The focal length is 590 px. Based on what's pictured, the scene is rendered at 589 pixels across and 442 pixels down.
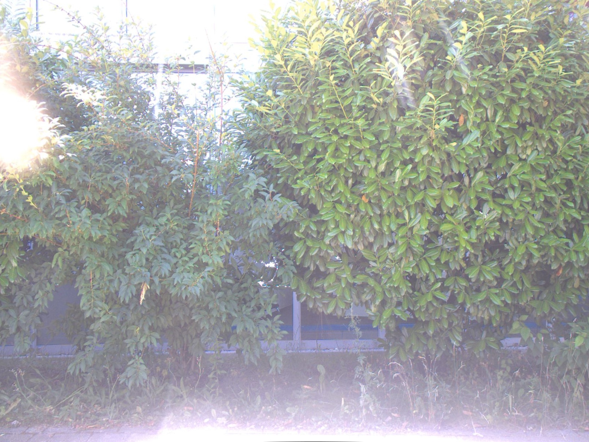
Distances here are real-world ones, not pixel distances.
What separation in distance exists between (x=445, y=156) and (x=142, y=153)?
6.83 feet

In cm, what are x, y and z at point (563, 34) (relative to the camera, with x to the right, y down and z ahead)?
(204, -135, 446)

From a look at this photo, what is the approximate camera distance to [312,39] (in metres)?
4.15

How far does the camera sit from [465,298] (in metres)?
4.31

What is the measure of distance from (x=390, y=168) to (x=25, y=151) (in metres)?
2.37

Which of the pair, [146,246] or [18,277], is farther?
[18,277]

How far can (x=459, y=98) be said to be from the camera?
13.5ft

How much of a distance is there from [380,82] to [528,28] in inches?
41.4

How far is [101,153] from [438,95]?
2.32 metres

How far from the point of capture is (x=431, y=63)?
4172 millimetres

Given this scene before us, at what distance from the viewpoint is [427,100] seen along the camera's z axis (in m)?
4.15

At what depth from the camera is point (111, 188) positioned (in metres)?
3.99

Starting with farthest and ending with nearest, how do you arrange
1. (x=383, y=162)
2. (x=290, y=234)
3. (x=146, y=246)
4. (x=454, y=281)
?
(x=290, y=234), (x=454, y=281), (x=383, y=162), (x=146, y=246)

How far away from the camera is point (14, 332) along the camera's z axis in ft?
14.4

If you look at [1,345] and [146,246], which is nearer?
[146,246]

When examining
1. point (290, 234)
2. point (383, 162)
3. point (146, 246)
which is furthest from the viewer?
point (290, 234)

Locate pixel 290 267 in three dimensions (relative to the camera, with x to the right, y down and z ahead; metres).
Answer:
(-0.04, 0.38, 5.04)

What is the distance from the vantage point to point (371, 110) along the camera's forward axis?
166 inches

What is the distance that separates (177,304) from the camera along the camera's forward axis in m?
4.25

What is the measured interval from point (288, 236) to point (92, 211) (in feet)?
5.39

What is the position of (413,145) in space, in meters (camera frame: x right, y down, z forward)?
(0.83, -0.50, 4.12)

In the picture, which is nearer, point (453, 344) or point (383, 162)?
point (383, 162)

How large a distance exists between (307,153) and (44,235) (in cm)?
193
